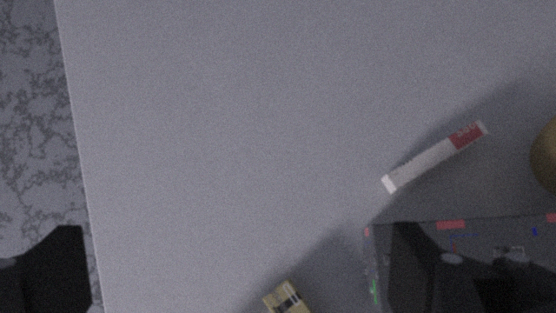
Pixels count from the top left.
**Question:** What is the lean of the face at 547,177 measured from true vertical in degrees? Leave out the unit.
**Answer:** 9

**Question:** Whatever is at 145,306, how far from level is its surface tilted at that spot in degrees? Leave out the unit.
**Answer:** 0

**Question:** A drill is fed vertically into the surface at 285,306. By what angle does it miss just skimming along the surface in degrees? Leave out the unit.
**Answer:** 90

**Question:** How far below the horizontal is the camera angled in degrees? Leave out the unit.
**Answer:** 76

